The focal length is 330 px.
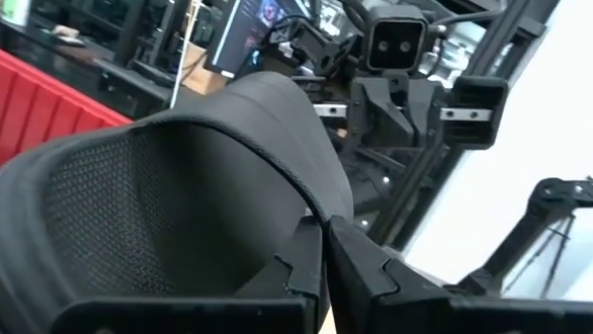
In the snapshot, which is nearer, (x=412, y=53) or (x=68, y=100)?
(x=412, y=53)

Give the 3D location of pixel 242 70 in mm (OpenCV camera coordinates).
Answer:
(-178, -315, 1075)

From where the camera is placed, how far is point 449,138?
0.958 ft

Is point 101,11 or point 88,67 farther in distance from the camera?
point 101,11

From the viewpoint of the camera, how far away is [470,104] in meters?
0.280

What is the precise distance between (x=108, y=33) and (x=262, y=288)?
13.075ft

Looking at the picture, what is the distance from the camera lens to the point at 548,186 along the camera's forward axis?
2.085 ft

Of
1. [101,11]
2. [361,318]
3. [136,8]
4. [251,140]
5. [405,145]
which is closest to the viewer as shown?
[361,318]

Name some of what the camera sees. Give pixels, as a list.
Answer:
- black slide (301,206)
- strap (259,153)

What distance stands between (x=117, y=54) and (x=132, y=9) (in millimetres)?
154

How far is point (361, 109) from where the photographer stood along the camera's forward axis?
0.894 feet

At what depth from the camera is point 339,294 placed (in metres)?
0.080

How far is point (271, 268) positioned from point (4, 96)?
569 mm

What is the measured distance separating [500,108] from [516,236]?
1.710ft

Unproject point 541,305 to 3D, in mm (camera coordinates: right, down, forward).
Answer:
(26, 14, 34)

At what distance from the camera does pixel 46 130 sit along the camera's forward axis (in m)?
0.456

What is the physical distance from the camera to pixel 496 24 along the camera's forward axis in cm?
59.5

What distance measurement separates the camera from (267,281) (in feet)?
0.205
